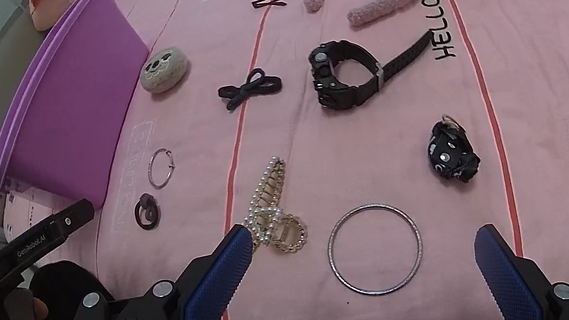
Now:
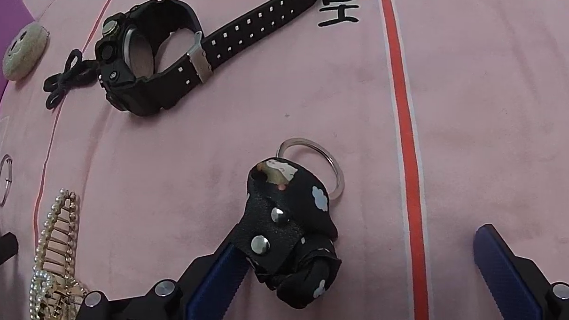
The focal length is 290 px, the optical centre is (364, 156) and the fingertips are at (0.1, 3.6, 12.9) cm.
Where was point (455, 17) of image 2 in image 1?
[506, 50]
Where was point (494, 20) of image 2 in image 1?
[528, 49]
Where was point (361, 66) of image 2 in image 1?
[463, 80]
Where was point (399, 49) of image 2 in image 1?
[480, 71]
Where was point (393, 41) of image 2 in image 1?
[476, 66]
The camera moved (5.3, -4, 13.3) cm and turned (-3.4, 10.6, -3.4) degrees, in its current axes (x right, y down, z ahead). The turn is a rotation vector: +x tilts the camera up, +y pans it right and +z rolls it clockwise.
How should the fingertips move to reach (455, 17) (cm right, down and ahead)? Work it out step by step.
In image 1: (506, 50)
Lens distortion: too large to triangulate
Depth ≈ 15.0 cm
Right of the camera ≈ 5.4 cm
Down from the camera ≈ -8.2 cm
Offset = (right, down, depth) - fingertips = (5.4, -8.2, 15.0) - (0.1, 3.6, 12.9) = (5.3, -11.8, 2.1) cm
Between the fingers? no
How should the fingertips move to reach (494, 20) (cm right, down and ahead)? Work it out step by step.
In image 1: (528, 49)
Lens distortion: too large to triangulate
Depth ≈ 15.0 cm
Right of the camera ≈ 8.0 cm
Down from the camera ≈ -8.3 cm
Offset = (right, down, depth) - fingertips = (8.0, -8.3, 15.0) - (0.1, 3.6, 12.9) = (7.9, -11.9, 2.1) cm
Between the fingers? no
